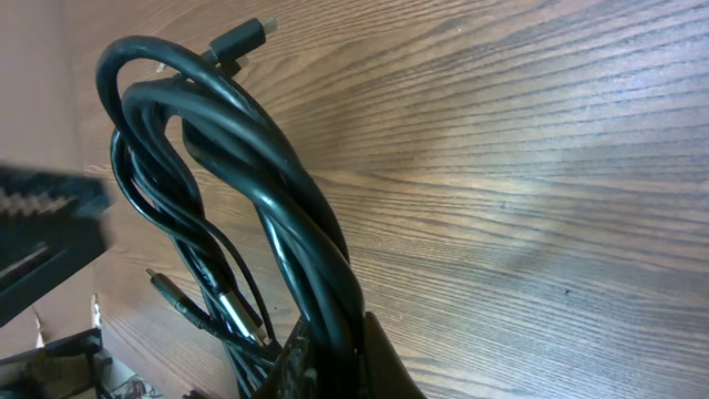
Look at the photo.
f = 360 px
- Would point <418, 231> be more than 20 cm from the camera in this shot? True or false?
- true
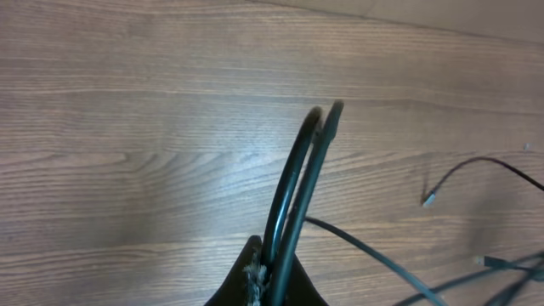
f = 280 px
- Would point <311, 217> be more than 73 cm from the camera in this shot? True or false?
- false
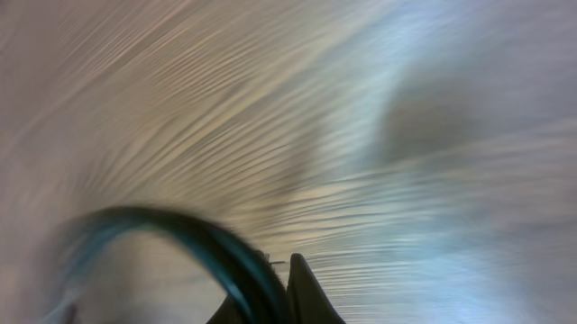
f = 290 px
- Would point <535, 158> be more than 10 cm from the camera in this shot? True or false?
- true
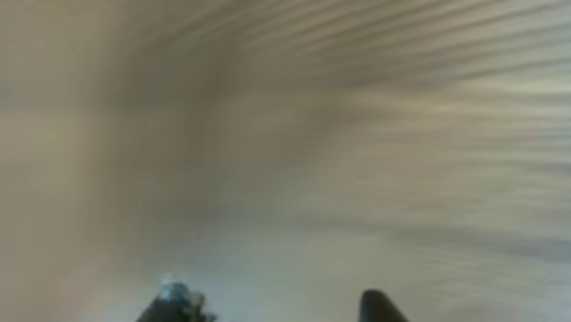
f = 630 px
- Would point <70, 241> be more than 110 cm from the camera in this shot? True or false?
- false
